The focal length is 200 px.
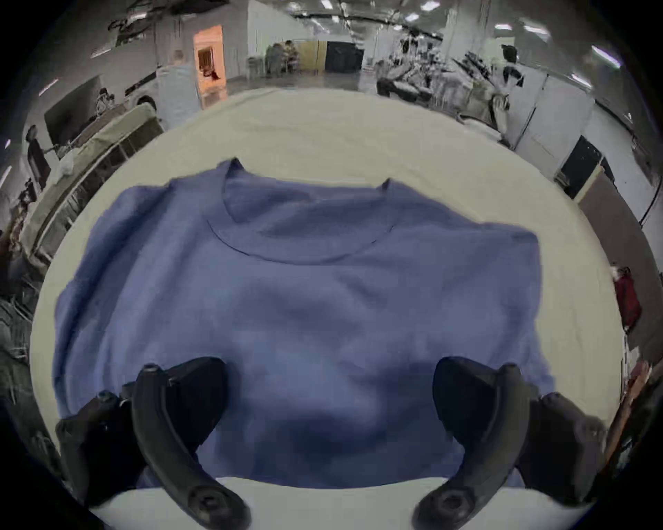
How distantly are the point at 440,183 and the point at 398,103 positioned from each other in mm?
525

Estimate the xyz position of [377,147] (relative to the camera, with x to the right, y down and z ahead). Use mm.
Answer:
(60, -154, 222)

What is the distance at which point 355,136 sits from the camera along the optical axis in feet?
0.779

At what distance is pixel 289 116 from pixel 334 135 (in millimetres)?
128

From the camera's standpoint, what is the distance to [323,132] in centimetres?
23.8

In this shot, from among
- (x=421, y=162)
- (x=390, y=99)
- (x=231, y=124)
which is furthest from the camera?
(x=390, y=99)

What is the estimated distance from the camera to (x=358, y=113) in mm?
317

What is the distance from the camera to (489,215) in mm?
173

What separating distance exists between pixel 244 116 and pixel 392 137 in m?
0.279

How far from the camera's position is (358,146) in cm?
21.8

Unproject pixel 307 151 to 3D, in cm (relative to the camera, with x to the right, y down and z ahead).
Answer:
(-2.8, -13.1, 20.0)

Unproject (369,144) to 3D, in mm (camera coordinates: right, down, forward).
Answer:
(50, -160, 225)

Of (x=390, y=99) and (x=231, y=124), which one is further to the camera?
(x=390, y=99)

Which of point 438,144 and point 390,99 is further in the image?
point 390,99

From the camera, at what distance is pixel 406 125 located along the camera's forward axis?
0.309m

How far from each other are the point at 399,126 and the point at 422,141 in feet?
0.239

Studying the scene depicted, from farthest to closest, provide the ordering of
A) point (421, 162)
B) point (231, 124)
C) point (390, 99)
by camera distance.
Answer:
point (390, 99), point (231, 124), point (421, 162)

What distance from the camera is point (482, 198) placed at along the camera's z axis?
0.626ft

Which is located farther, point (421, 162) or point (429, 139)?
point (429, 139)

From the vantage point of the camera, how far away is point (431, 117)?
43.0cm

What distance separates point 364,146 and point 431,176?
0.305 ft

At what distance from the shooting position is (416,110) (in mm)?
452

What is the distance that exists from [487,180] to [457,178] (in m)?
0.088
